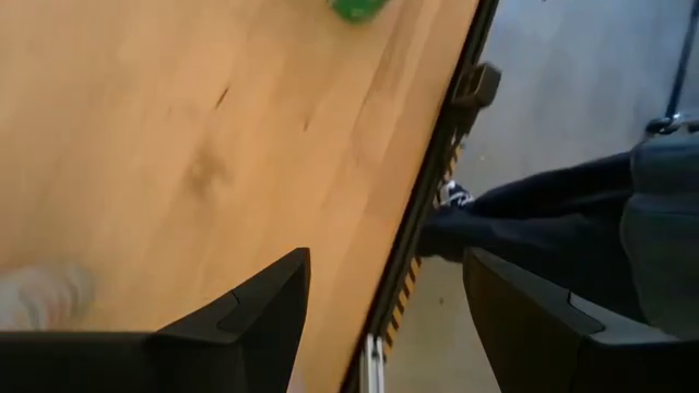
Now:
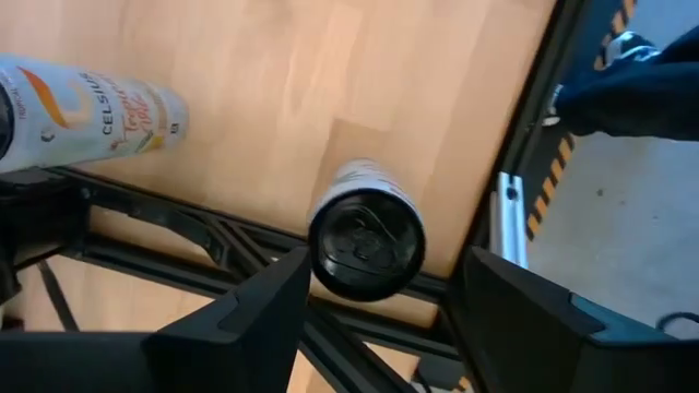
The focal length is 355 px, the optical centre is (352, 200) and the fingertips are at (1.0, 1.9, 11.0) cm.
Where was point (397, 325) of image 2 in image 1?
out of view
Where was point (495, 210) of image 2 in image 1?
[363, 368]
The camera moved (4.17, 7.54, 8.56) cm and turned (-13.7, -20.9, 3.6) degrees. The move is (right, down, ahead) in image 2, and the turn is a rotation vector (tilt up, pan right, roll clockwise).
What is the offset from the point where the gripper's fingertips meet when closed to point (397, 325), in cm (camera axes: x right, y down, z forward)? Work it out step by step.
In image 1: out of view, so can't triangulate
Estimated depth ≈ 32.1 cm
Right of the camera = (x − centre x) × depth / focal length = (397 − 352) × 32.1 / 355 = 4.1 cm
Down from the camera = (y − centre y) × depth / focal length = (325 − 200) × 32.1 / 355 = 11.3 cm
Offset = (right, down, depth) − fingertips = (4.1, 11.3, 32.1) − (1.0, 1.9, 11.0) = (3.1, 9.4, 21.1) cm
Would the fingertips close on that exact spot? no
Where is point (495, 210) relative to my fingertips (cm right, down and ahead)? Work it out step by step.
In image 1: (363, 368)
Lens distortion: small
With the camera's turn undone = (363, 368) rotated by (13.7, 20.9, -3.6) degrees = (502, 277)
Disparity in y = 277 − 210 = 67 px
Pixels from centre = 277 − 200 = 77 px
Depth = (focal length × move down − pixels from centre × move ahead) / disparity = (355 × 7.54 − 77 × 8.56) / 67 = (2676.7 − 659.12) / 67 = 2017.58 / 67 = 30.1 cm
Right of the camera = (x − centre x) × depth / focal length = (495 − 352) × 30.1 / 355 = 12.1 cm
Down from the camera = (y − centre y) × depth / focal length = (210 − 200) × 30.1 / 355 = 0.8 cm
Offset = (right, down, depth) − fingertips = (12.1, 0.8, 30.1) − (1.0, 1.9, 11.0) = (11.1, -1.1, 19.1) cm
Would the fingertips close on that exact spot? no
